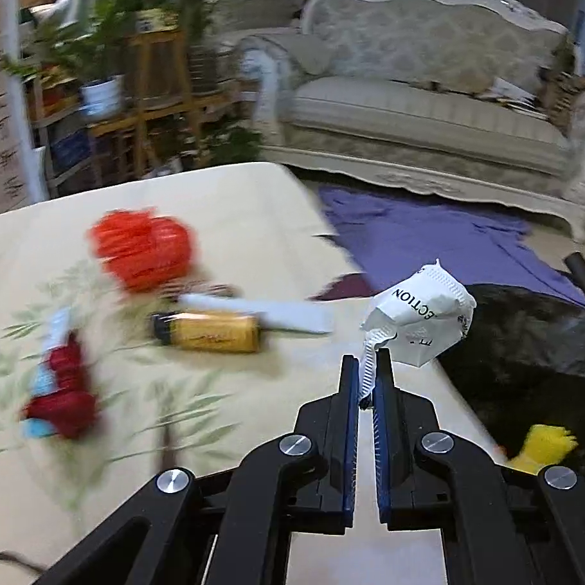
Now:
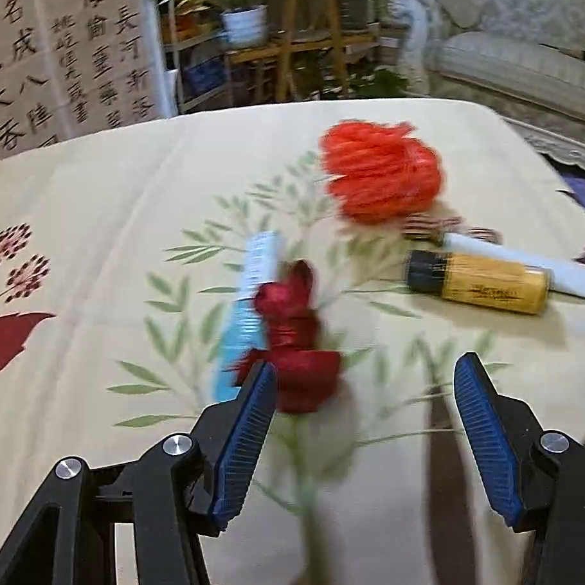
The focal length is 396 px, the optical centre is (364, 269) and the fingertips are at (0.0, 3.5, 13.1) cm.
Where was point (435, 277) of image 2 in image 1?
[166, 332]
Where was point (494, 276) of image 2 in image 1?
[209, 325]
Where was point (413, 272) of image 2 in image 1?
[157, 329]
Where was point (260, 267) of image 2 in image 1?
[54, 337]
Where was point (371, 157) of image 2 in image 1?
[127, 239]
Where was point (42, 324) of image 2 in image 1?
out of view
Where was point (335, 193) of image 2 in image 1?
[113, 271]
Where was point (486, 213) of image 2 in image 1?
[238, 268]
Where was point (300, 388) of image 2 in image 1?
[67, 423]
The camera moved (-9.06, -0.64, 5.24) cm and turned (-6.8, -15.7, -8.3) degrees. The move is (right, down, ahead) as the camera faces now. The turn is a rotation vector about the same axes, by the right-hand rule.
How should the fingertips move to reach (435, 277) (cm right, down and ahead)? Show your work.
Match in image 1: (166, 332)
Lens distortion: too large to triangulate
Depth by eye ≈ 18.6 cm
Right of the camera = (x − centre x) × depth / focal length = (435 − 364) × 18.6 / 396 = 3.3 cm
Down from the camera = (y − centre y) × depth / focal length = (277 − 269) × 18.6 / 396 = 0.4 cm
Offset = (right, down, depth) − fingertips = (3.3, 0.4, 18.6) − (0.0, 3.5, 13.1) = (3.3, -3.1, 5.5) cm
Between the fingers? no
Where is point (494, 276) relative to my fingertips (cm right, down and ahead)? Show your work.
Match in image 1: (209, 325)
Lens distortion: too large to triangulate
Depth by eye ≈ 17.9 cm
Right of the camera ≈ 6.1 cm
Down from the camera ≈ 0.3 cm
Offset = (right, down, depth) − fingertips = (6.1, 0.3, 17.9) − (0.0, 3.5, 13.1) = (6.1, -3.2, 4.8) cm
Between the fingers? no
